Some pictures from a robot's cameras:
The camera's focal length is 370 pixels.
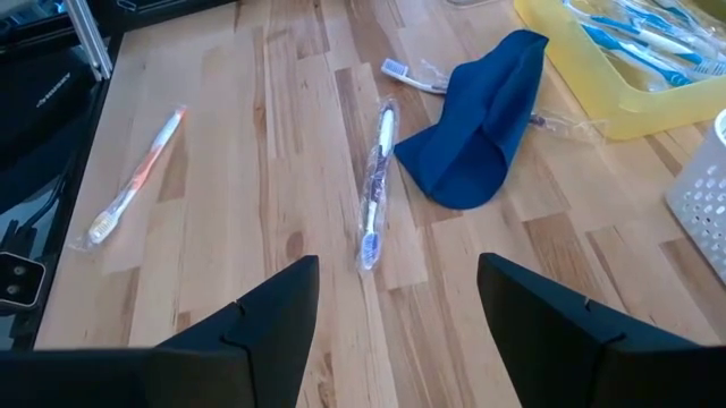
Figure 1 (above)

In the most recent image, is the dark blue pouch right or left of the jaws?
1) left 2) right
2) right

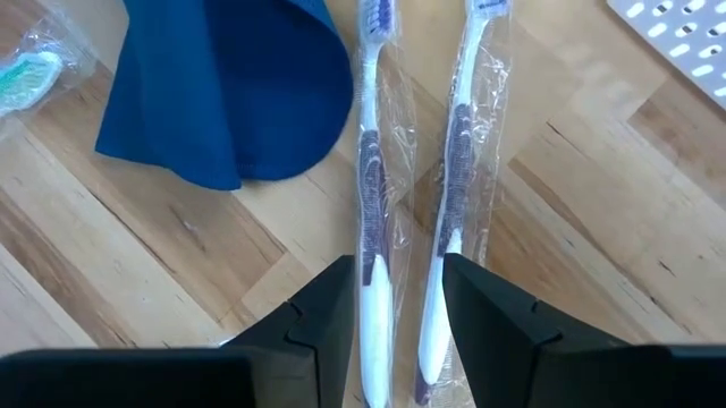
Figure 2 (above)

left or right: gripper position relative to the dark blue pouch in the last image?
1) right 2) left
1) right

